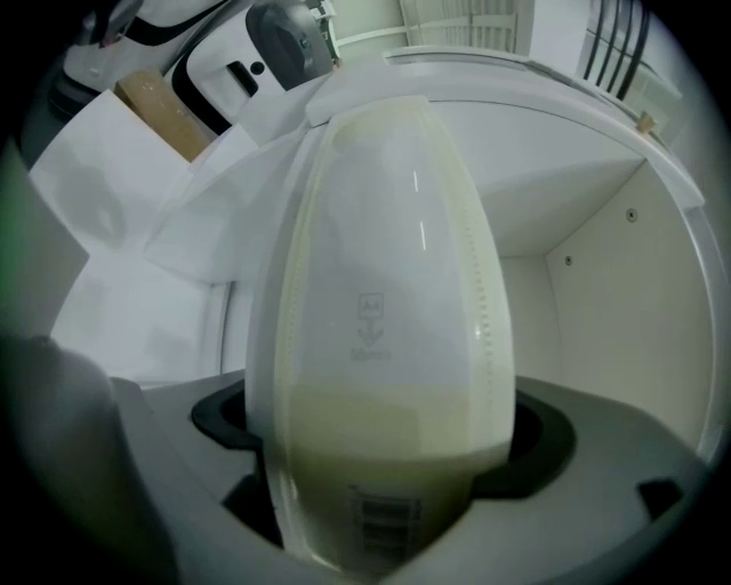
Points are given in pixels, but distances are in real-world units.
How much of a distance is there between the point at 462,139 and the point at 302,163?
0.106 metres

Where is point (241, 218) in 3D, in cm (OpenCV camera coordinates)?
(-14.9, -8.2, 16.9)

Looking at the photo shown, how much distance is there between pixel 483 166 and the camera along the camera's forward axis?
103mm

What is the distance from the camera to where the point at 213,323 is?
38.6 cm

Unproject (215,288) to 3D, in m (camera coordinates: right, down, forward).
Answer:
(-0.449, 0.001, 0.411)

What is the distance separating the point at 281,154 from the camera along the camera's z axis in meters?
0.104

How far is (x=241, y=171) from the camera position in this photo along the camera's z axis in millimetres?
113

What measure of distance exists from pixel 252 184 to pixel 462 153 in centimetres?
17.6

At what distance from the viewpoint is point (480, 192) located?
0.422 ft

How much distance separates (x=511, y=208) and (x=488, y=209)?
0.086 ft

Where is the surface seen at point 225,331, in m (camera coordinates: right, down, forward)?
(-0.391, 0.121, 0.388)

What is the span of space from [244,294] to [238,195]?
1.142 ft

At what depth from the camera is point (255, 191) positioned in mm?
135

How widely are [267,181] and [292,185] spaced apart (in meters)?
0.084

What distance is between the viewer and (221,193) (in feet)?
0.430

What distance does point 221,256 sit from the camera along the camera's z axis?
10.07 inches

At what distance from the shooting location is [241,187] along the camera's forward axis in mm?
129
